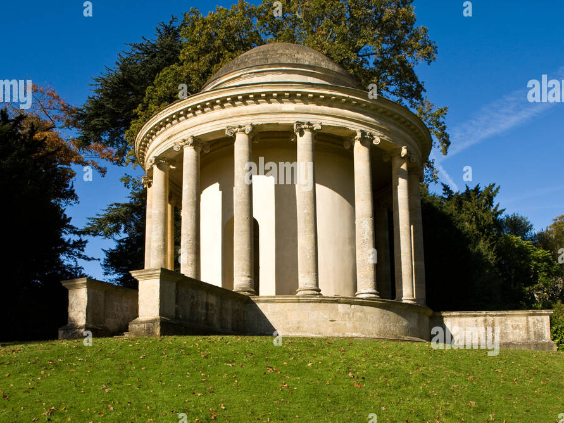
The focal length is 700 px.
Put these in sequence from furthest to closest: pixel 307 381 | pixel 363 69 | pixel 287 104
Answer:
pixel 363 69, pixel 287 104, pixel 307 381

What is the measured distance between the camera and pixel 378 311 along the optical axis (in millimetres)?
23225

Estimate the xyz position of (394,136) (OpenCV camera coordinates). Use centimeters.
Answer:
(416, -277, 2598)

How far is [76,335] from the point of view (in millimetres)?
18478

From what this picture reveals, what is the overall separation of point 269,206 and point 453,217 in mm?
15915

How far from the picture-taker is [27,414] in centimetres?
1118

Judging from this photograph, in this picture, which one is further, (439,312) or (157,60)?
(157,60)

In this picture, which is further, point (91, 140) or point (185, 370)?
point (91, 140)

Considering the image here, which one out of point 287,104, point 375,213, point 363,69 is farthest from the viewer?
point 363,69

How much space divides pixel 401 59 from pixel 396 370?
2570 cm

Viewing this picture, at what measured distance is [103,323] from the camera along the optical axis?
62.7ft

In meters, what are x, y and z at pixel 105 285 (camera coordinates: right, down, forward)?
(-4.84, 2.02, 19.28)

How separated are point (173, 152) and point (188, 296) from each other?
8.83m

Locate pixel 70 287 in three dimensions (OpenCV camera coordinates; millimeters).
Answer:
(-5682, 2031, 18901)

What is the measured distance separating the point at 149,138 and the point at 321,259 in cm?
849

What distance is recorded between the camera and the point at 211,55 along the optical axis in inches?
1426

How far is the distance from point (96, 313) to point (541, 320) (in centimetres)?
1437

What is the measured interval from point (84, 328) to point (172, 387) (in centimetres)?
635

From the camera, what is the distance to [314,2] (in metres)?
37.8

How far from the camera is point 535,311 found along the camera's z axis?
23.8 meters

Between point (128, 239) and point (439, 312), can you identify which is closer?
point (439, 312)

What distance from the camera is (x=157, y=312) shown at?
696 inches

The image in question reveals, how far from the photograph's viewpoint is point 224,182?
27.1 m
